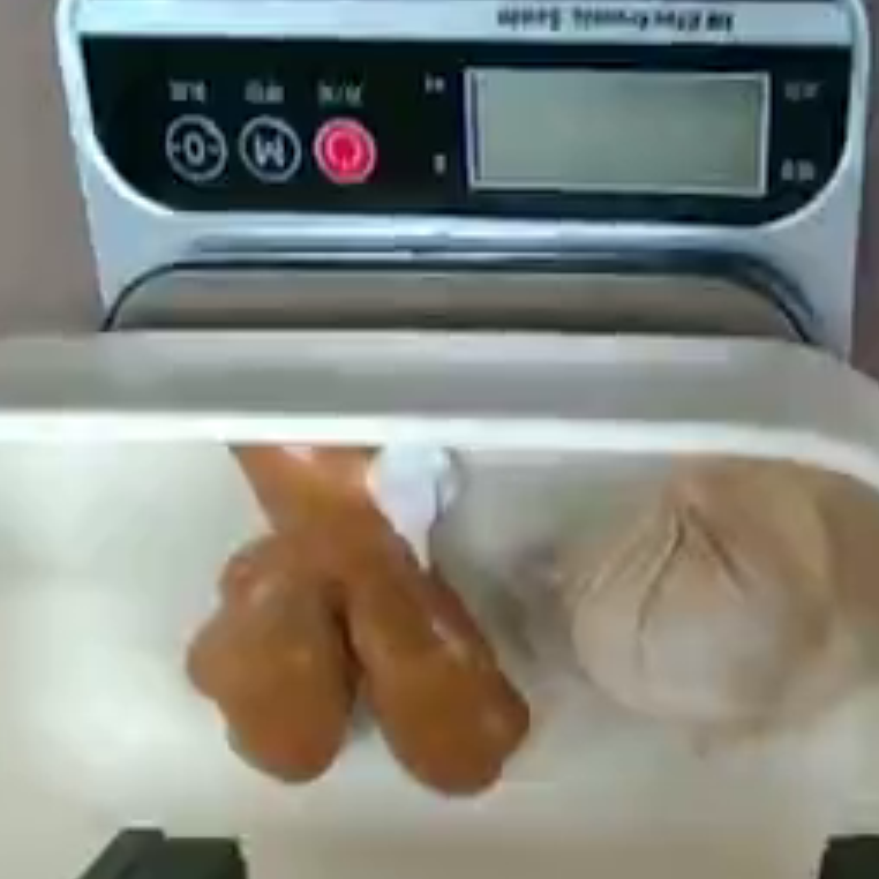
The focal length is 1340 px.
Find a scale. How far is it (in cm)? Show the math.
Position in the image: (565, 126)
Edges: (70, 117), (862, 147)
Apparent size = sqrt((862 - 70)^2 + (147 - 117)^2) = 793 px
Physical size: about 14.7 cm
Depth = focal length * physical size / apparent size = 1340 * 14.7 / 793 = 24.8 cm
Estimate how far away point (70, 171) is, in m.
0.272
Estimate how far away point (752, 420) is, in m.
0.186
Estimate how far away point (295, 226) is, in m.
0.255
